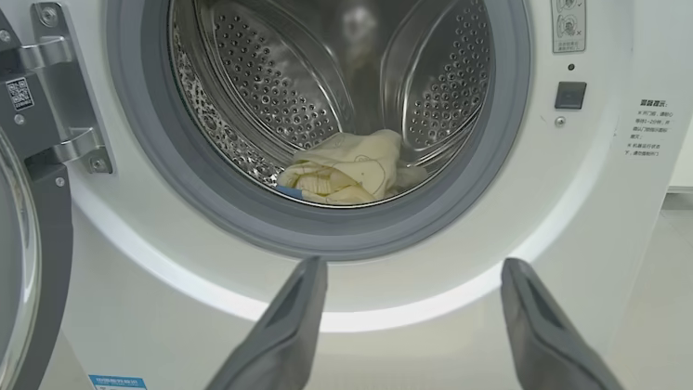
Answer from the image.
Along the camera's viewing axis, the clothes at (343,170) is 54.9 cm out.
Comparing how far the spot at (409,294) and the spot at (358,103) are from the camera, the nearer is the spot at (409,294).
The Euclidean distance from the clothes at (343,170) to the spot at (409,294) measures 17.1 cm.
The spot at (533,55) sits 33.8 cm from the camera.
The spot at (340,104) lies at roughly 69.0 cm from the camera.
